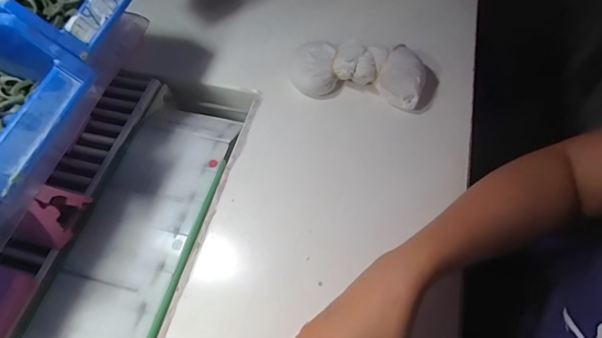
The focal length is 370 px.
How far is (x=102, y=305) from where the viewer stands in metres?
0.344

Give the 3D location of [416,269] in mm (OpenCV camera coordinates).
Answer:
(86, 75, 278)

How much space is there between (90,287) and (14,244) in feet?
0.358

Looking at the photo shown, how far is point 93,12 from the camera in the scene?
1.095ft

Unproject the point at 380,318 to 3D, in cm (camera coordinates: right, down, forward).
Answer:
(5.5, 10.4, 26.1)

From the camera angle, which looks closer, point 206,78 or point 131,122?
point 131,122

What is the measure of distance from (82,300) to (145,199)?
0.110 metres

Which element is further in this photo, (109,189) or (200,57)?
(200,57)

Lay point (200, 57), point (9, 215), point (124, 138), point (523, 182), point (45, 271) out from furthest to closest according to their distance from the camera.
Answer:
point (200, 57) → point (124, 138) → point (45, 271) → point (523, 182) → point (9, 215)

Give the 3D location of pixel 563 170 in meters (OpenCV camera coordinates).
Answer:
(0.235, 0.002, 0.335)

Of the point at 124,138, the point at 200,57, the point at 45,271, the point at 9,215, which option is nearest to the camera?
the point at 9,215

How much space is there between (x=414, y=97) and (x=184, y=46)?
1.043 ft

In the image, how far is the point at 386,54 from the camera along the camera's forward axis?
422 mm

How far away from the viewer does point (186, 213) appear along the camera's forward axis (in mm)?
385

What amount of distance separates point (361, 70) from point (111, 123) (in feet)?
1.012

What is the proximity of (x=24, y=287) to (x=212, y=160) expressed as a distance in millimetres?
218

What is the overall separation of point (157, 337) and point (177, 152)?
0.192 metres

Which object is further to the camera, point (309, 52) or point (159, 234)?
point (309, 52)

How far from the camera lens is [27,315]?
34.9cm

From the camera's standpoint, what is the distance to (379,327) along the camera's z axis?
25.8cm

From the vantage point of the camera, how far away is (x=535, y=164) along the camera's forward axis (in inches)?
13.64

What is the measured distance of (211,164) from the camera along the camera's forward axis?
0.411 m

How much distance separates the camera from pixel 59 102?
0.958 ft
